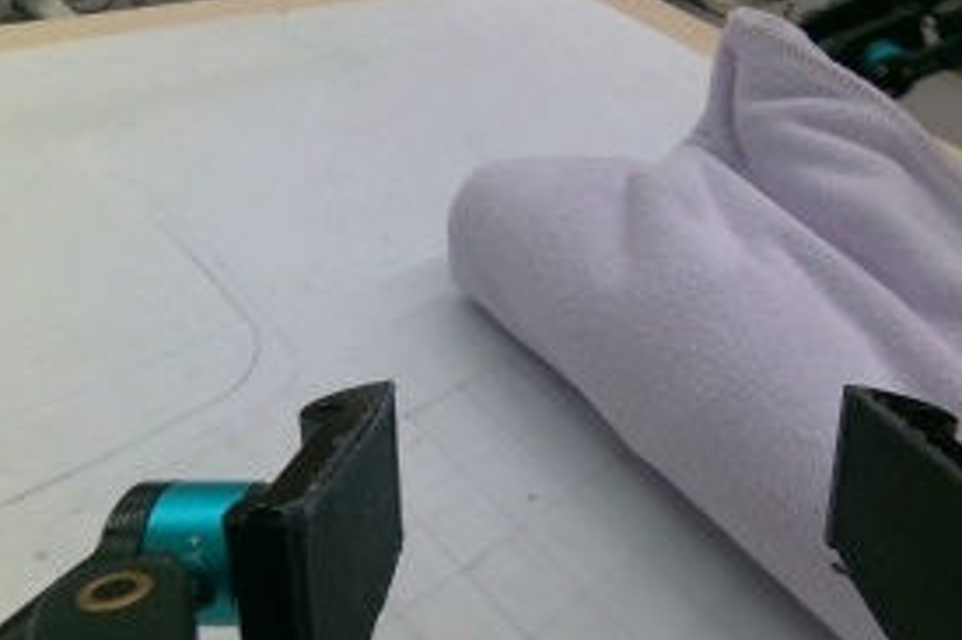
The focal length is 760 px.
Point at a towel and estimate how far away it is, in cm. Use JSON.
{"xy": [771, 271], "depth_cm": 19.5}
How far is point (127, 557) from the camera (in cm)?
7.3
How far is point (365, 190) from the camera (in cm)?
29.2
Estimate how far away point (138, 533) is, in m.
0.076
